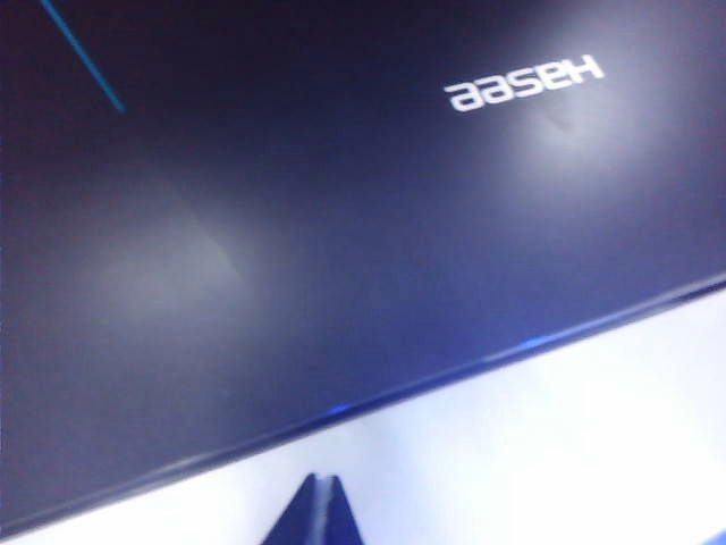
Tell me the distance from the camera to the spot at pixel (x=6, y=191). Measure in centimetres. A rough figure will do. ~14 cm
